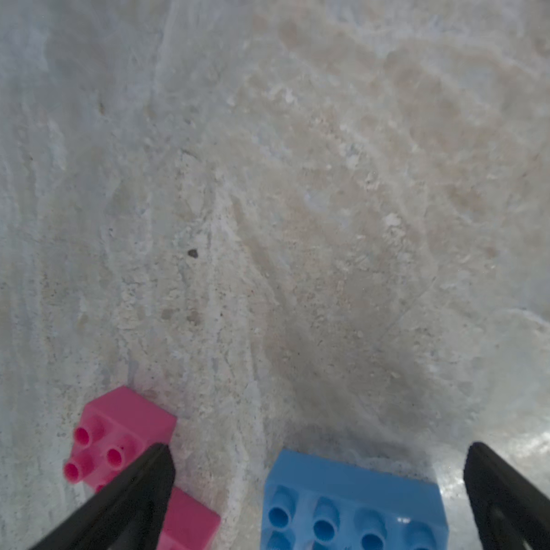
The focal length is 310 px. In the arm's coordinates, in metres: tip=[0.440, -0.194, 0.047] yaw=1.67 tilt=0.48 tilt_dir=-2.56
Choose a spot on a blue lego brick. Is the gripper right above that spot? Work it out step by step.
Blue lego brick: at (333, 505)
Where the gripper would land: (337, 409)
Error right in the image ~ 0.002 m
Error up in the image ~ -0.024 m
Image right, in the arm's axes = (cos(yaw), sin(yaw)) = (cos(1.67), sin(1.67)) = (-0.099, 0.995)
Image up, in the arm's axes = (-sin(yaw), cos(yaw)) = (-0.995, -0.099)
Move = error right * image right + error up * image up = 0.002 * (-0.099, 0.995) + (-0.024) * (-0.995, -0.099) = (0.024, 0.004) m
New position = tip + move = (0.440, -0.194) + (0.024, 0.004) = (0.464, -0.190) m
Distance to move = sqrt(0.024**2 + 0.004**2) = 0.024 m
Lined up (within 0.02 m)? 0.024 >= 0.02, so no
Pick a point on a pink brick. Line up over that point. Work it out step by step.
Pink brick: at (122, 422)
Where the gripper would land: (337, 409)
Error right in the image ~ -0.087 m
Error up in the image ~ -0.006 m
Image right, in the arm's axes = (cos(yaw), sin(yaw)) = (cos(1.67), sin(1.67)) = (-0.099, 0.995)
Image up, in the arm's axes = (-sin(yaw), cos(yaw)) = (-0.995, -0.099)
Move = error right * image right + error up * image up = -0.087 * (-0.099, 0.995) + (-0.006) * (-0.995, -0.099) = (0.015, -0.086) m
New position = tip + move = (0.440, -0.194) + (0.015, -0.086) = (0.455, -0.280) m
Distance to move = sqrt(0.015**2 + (-0.086)**2) = 0.087 m
Already lined up (within 0.02 m)? 0.087 >= 0.02, so no
